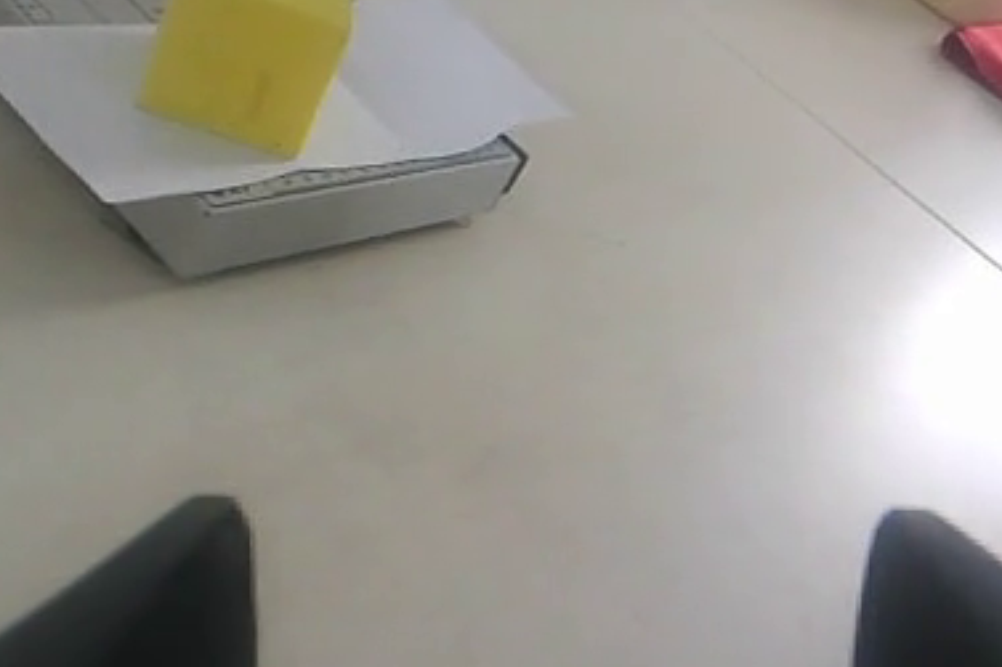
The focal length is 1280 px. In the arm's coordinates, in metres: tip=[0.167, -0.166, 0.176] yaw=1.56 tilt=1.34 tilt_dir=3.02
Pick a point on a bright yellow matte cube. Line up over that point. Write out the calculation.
Bright yellow matte cube: pixel (253, 30)
Going straight down, the gripper lands: below the image
Gap right in the image: about -0.055 m
Gap up in the image: about 0.344 m
Image right, in the arm's axes = (cos(yaw), sin(yaw)) = (cos(1.56), sin(1.56)) = (0.011, 1.000)
Image up, in the arm's axes = (-sin(yaw), cos(yaw)) = (-1.000, 0.011)
Move = gap right * image right + gap up * image up = -0.055 * (0.011, 1.000) + 0.344 * (-1.000, 0.011) = (-0.345, -0.051) m
Goal = tip + move = (0.167, -0.166) + (-0.345, -0.051) = (-0.178, -0.217) m
Length of the move = sqrt((-0.345)^2 + (-0.051)^2) = 0.349 m
Lined up before moving (within 0.02 m)? 0.349 >= 0.02, so no
